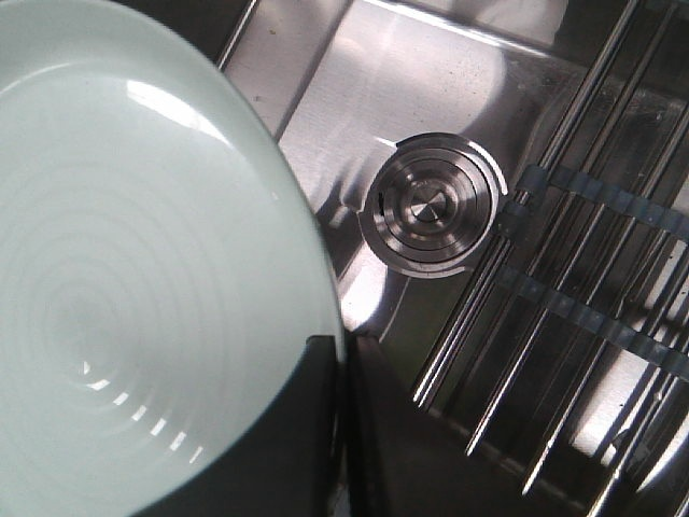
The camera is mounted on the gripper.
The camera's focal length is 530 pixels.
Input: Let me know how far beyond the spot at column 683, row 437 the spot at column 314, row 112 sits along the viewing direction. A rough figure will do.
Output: 17 cm
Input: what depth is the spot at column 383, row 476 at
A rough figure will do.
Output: 7 cm
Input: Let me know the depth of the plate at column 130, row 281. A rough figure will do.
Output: 15 cm
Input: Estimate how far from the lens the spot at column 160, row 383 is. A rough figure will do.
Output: 15 cm
